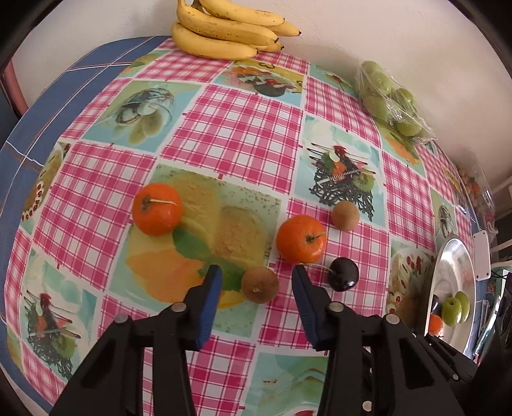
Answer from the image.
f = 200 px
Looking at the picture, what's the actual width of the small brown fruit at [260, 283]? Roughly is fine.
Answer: 25 millimetres
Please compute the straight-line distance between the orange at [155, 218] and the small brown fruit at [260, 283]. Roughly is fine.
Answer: 79 millimetres
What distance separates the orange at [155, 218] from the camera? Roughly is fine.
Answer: 114 millimetres
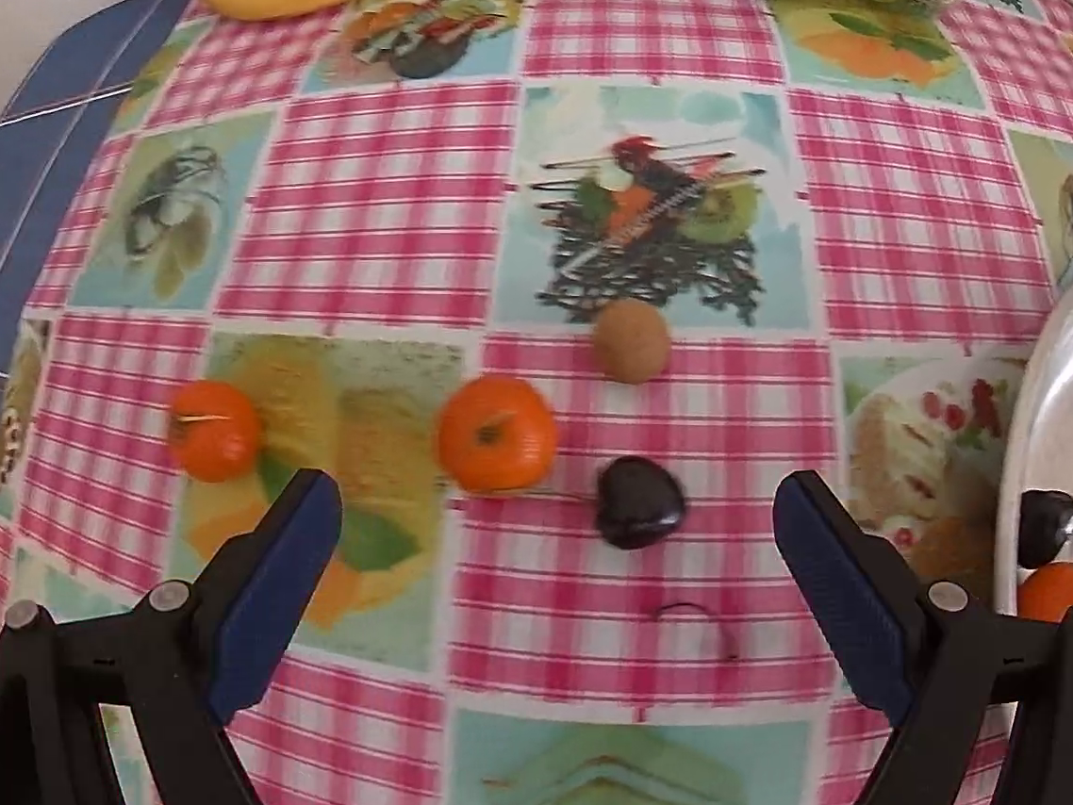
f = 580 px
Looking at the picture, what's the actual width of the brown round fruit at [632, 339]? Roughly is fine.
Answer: 24 millimetres
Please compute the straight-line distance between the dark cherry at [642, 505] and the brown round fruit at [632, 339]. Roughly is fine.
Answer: 51 millimetres
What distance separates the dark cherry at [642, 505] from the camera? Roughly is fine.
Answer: 159 millimetres
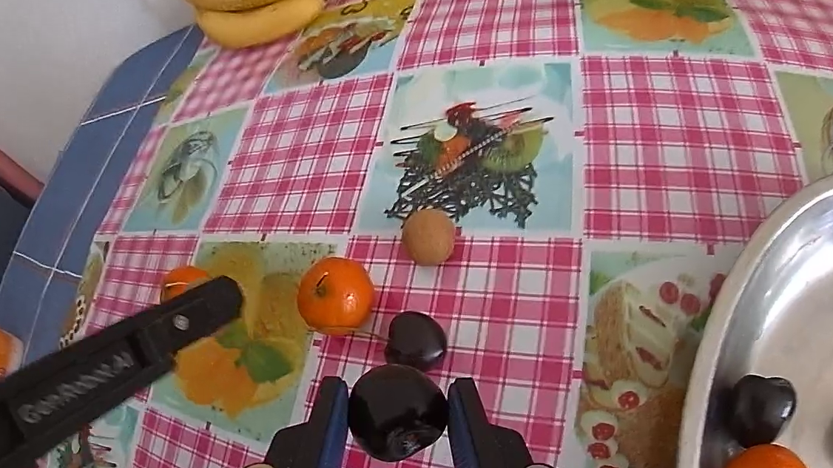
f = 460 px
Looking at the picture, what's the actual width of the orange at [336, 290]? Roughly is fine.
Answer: 36 millimetres
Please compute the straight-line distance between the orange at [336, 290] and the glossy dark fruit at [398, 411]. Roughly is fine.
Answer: 96 millimetres
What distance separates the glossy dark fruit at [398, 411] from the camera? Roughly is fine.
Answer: 117 millimetres
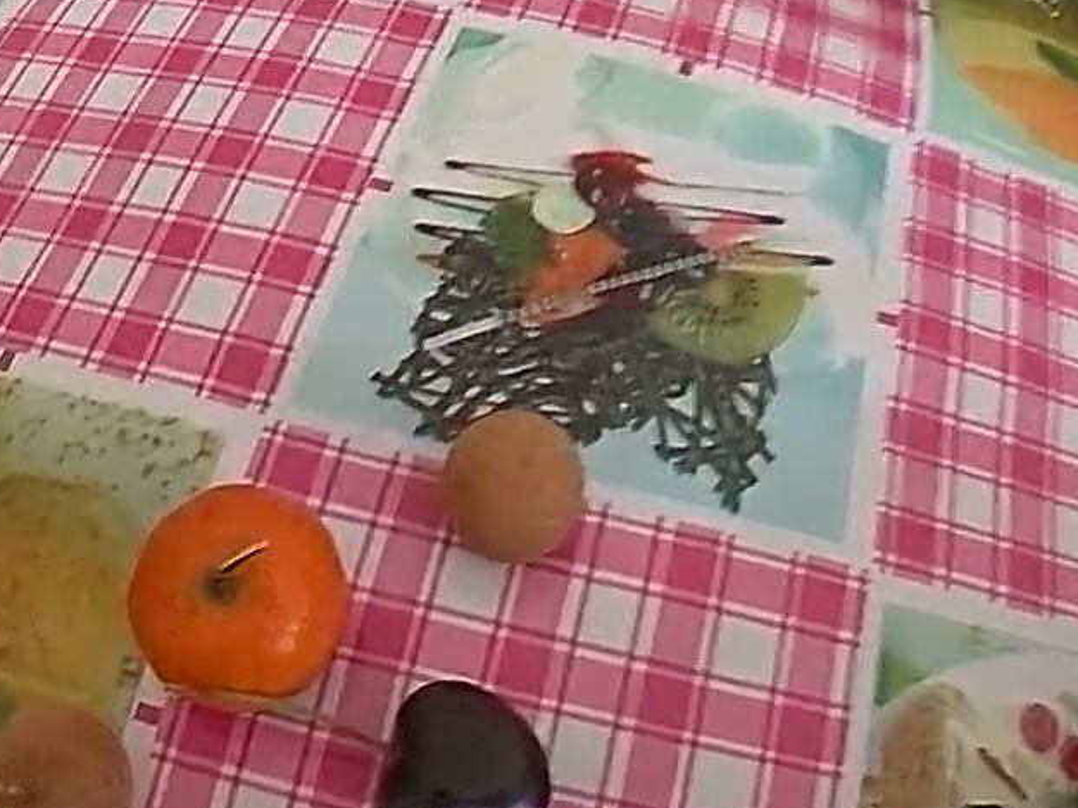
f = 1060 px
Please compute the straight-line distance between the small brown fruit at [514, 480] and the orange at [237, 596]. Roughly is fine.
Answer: 52 millimetres
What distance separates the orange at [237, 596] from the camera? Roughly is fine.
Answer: 154 millimetres
